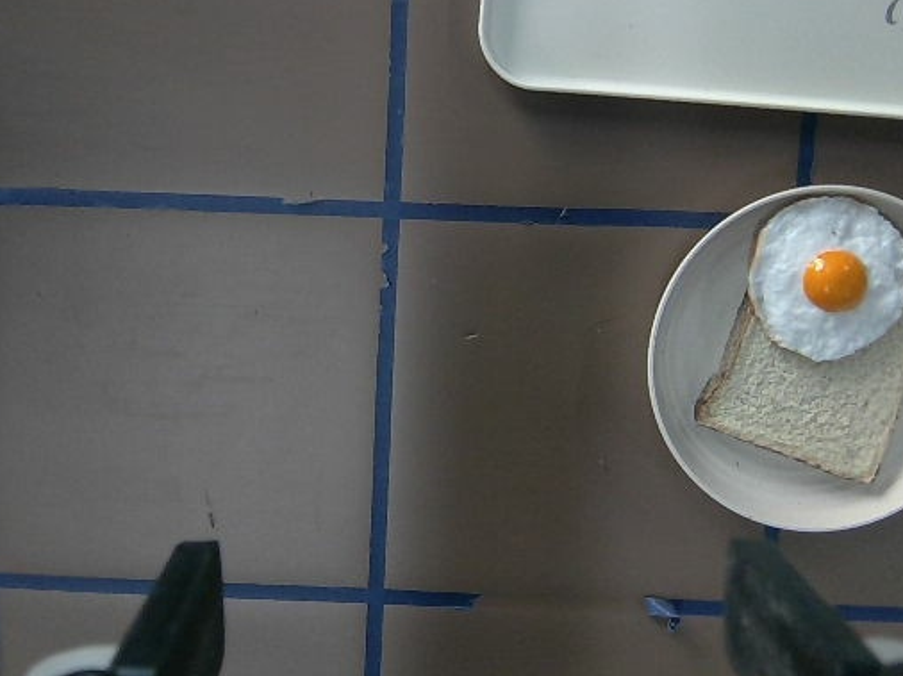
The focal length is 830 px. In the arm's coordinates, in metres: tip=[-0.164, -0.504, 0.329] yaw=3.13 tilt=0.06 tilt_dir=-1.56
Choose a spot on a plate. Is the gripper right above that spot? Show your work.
Plate: pixel (780, 493)
Going straight down, the gripper lands at: (429, 333)
Offset right in the image ≈ 0.204 m
Offset up in the image ≈ -0.098 m
Image right, in the arm's axes = (cos(yaw), sin(yaw)) = (cos(3.13), sin(3.13)) = (-1.000, 0.012)
Image up, in the arm's axes = (-sin(yaw), cos(yaw)) = (-0.012, -1.000)
Move = offset right * image right + offset up * image up = 0.204 * (-1.000, 0.012) + (-0.098) * (-0.012, -1.000) = (-0.203, 0.100) m
Target = tip + move = (-0.164, -0.504) + (-0.203, 0.100) = (-0.367, -0.404) m
Distance to move = sqrt((-0.203)^2 + 0.100^2) = 0.226 m
Lined up (within 0.02 m)? 0.226 >= 0.02, so no
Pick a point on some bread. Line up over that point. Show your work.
Bread: pixel (828, 414)
Going straight down, the gripper lands at: (429, 333)
Offset right in the image ≈ 0.229 m
Offset up in the image ≈ -0.049 m
Image right, in the arm's axes = (cos(yaw), sin(yaw)) = (cos(3.13), sin(3.13)) = (-1.000, 0.012)
Image up, in the arm's axes = (-sin(yaw), cos(yaw)) = (-0.012, -1.000)
Move = offset right * image right + offset up * image up = 0.229 * (-1.000, 0.012) + (-0.049) * (-0.012, -1.000) = (-0.228, 0.052) m
Target = tip + move = (-0.164, -0.504) + (-0.228, 0.052) = (-0.392, -0.452) m
Distance to move = sqrt((-0.228)^2 + 0.052^2) = 0.234 m
Lined up to begin with (within 0.02 m)? 0.234 >= 0.02, so no
